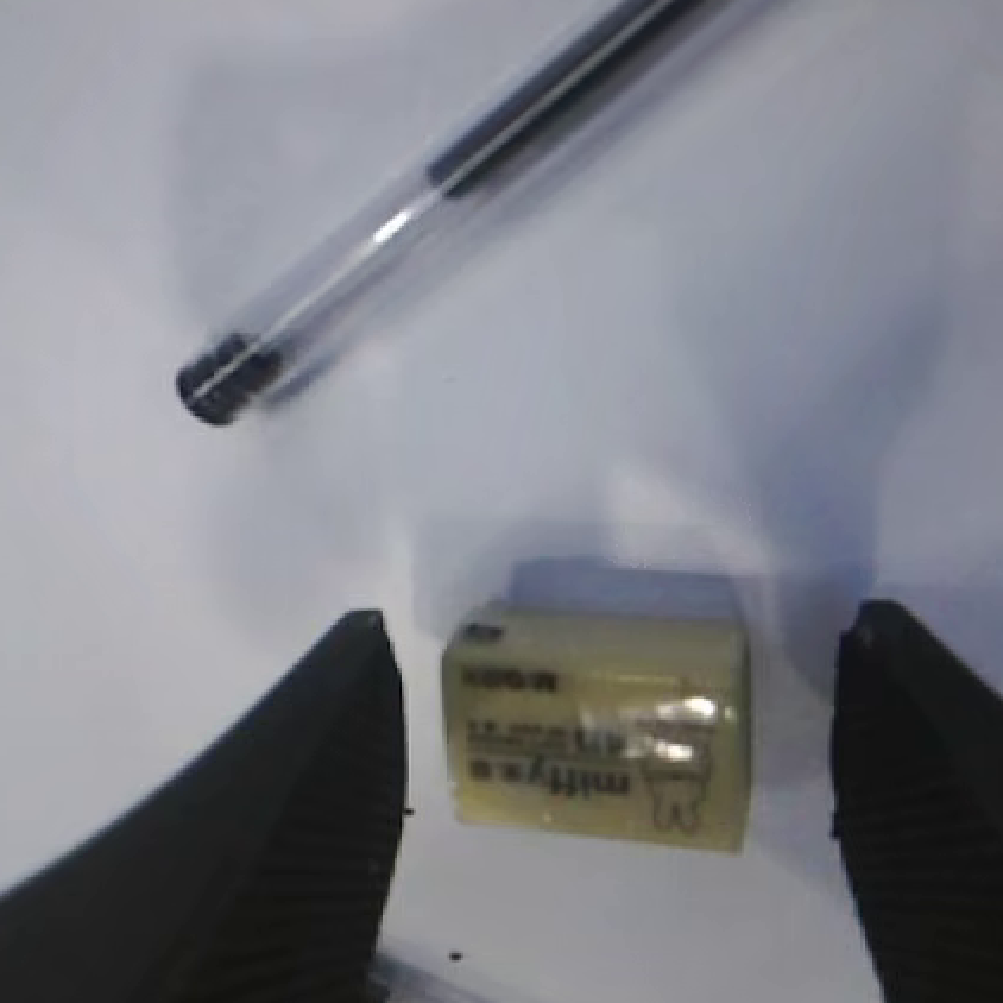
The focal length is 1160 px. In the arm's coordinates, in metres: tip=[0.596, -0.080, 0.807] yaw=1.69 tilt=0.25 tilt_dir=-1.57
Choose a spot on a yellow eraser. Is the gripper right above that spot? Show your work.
Yellow eraser: at (604, 728)
Going straight down, the gripper lands at: (609, 639)
Offset right in the image: about 0.000 m
Offset up in the image: about -0.008 m
Image right, in the arm's axes = (cos(yaw), sin(yaw)) = (cos(1.69), sin(1.69)) = (-0.119, 0.993)
Image up, in the arm's axes = (-sin(yaw), cos(yaw)) = (-0.993, -0.119)
Move = offset right * image right + offset up * image up = 0.000 * (-0.119, 0.993) + (-0.008) * (-0.993, -0.119) = (0.008, 0.001) m
Target = tip + move = (0.596, -0.080) + (0.008, 0.001) = (0.604, -0.079) m
Length of the move = sqrt(0.008^2 + 0.001^2) = 0.008 m
Lined up (within 0.02 m)? 0.008 < 0.02, so yes
